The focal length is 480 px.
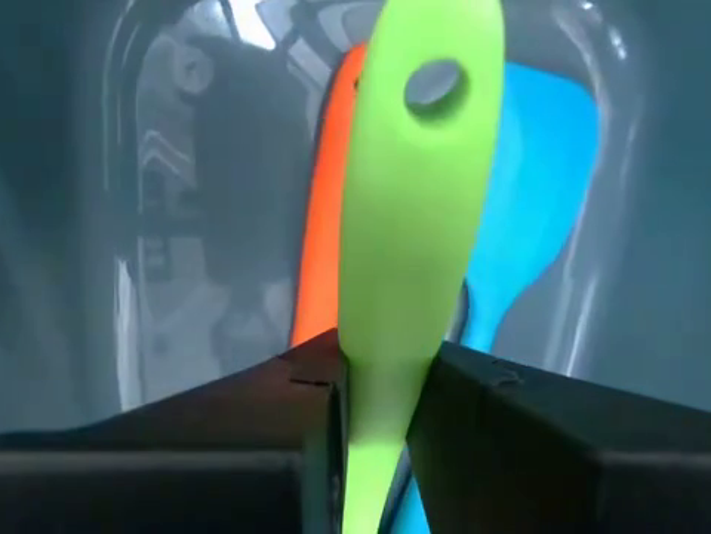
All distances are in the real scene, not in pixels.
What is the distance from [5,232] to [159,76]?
5.9 cm

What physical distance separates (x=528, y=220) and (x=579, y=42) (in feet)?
0.163

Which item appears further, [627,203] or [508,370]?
[627,203]

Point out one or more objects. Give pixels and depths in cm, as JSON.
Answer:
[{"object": "green spatula", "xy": [422, 177], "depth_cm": 6.1}]

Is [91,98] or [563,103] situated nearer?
[91,98]

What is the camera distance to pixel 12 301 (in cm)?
12.7

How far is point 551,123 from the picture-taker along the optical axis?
13.9 centimetres

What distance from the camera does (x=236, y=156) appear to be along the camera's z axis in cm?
12.7

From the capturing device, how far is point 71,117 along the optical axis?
11.5cm

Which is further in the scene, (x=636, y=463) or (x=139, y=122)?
(x=139, y=122)

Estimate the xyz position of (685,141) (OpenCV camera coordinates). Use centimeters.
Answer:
(8.8, -3.4, 13.4)

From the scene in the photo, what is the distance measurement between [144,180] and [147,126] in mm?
14

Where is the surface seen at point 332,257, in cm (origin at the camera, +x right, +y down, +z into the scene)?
(-0.6, -0.3, 13.0)

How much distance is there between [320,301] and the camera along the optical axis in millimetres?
134

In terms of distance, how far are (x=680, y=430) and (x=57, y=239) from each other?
13.8 cm

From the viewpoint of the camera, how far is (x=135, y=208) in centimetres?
12.5

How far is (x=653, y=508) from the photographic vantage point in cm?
4.2

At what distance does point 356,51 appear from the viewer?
0.120 metres
